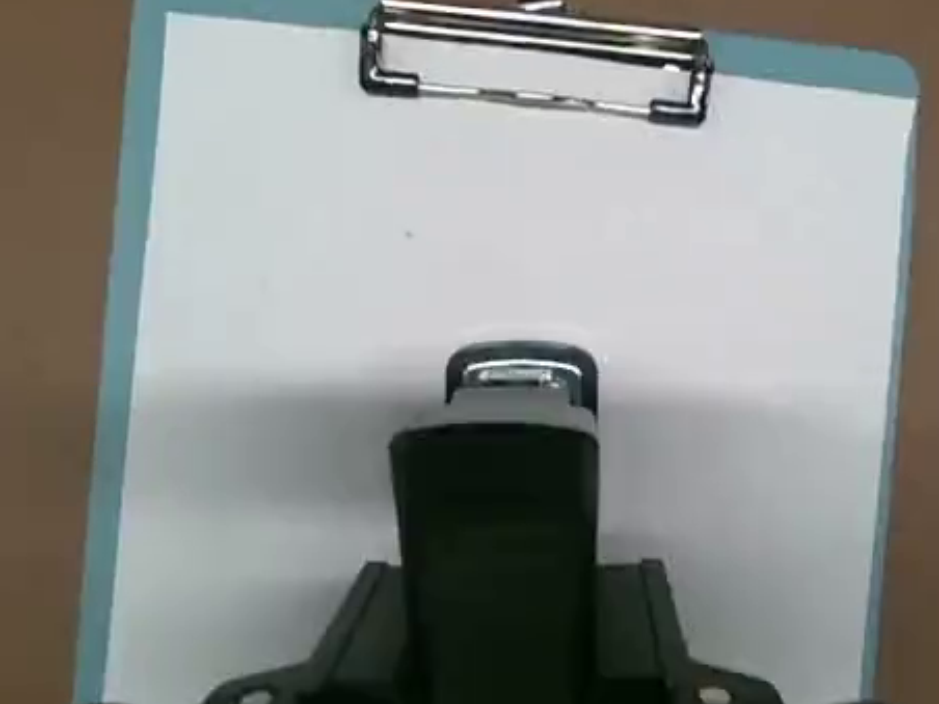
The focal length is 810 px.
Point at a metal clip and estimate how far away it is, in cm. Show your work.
Location: (543, 28)
Opposite edges: (361, 32), (710, 67)
Size in the image = sqrt((710 - 361)^2 + (67 - 32)^2) = 351 px
Actual size: about 9.5 cm
Depth = focal length * actual size / size in the image = 810 * 9.5 / 351 = 21.9 cm
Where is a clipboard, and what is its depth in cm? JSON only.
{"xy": [343, 210], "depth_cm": 21.9}
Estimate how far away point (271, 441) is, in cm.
21.8
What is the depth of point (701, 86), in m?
0.222
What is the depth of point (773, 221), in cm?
22.9
